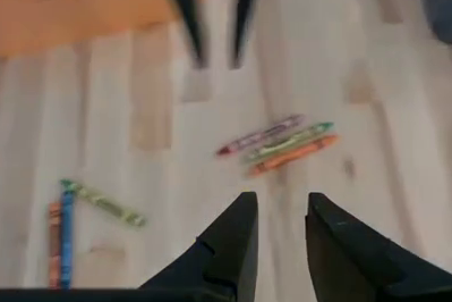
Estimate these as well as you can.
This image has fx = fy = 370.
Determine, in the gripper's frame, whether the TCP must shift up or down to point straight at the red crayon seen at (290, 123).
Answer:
down
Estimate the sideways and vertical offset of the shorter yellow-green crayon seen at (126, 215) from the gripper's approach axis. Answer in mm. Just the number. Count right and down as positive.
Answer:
[-127, 118]
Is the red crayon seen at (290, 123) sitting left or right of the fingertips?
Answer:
right
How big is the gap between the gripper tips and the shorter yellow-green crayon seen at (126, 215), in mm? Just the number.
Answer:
264
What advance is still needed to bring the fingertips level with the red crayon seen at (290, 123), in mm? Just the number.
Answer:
264
